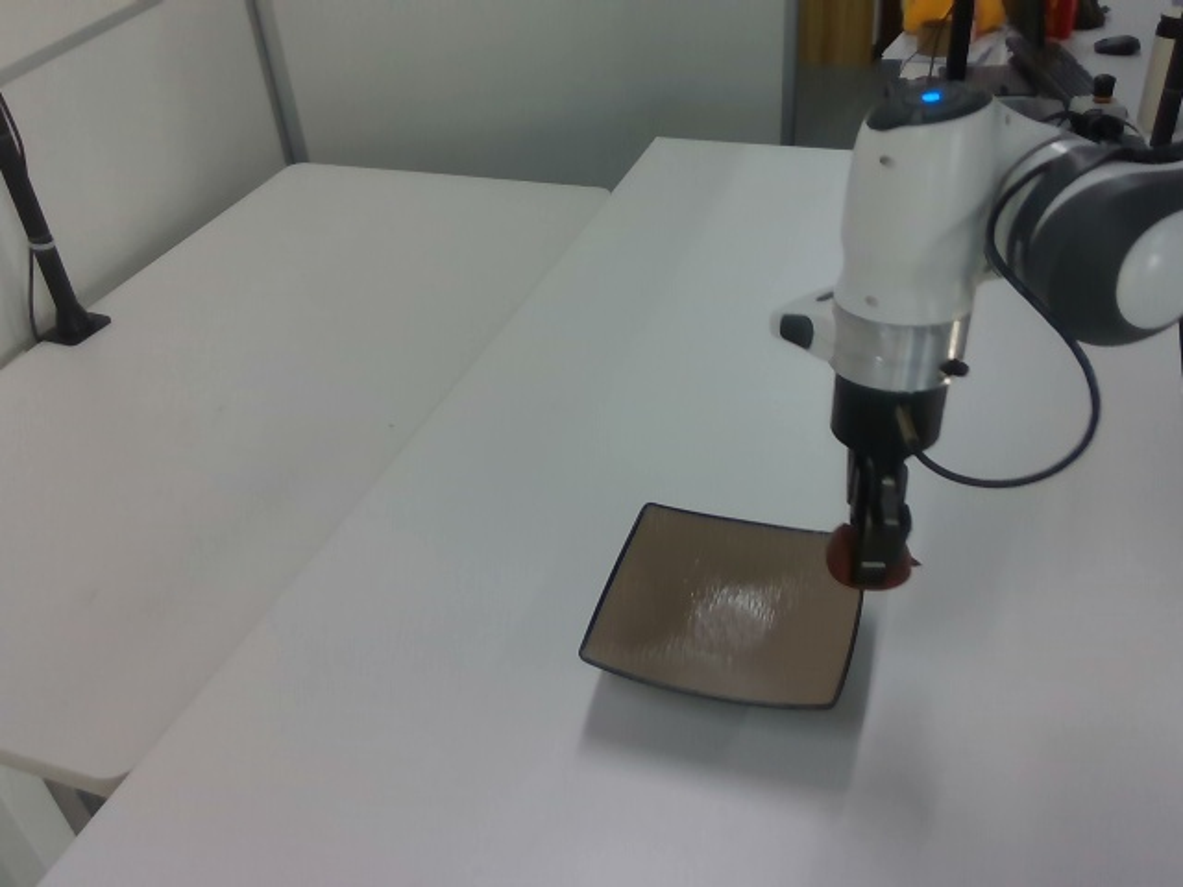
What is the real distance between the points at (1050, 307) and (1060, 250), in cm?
4.2
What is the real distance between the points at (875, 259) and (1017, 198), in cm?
9.0
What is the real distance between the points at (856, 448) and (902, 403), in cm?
4.5
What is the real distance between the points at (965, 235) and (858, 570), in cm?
27.4
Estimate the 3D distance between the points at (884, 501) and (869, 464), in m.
0.03
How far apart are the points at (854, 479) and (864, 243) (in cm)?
18.1
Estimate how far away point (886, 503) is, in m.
0.77
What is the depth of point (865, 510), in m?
0.81
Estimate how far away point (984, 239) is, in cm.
70.0
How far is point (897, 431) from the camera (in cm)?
74.9
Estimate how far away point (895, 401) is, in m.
0.76
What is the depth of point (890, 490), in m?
0.77
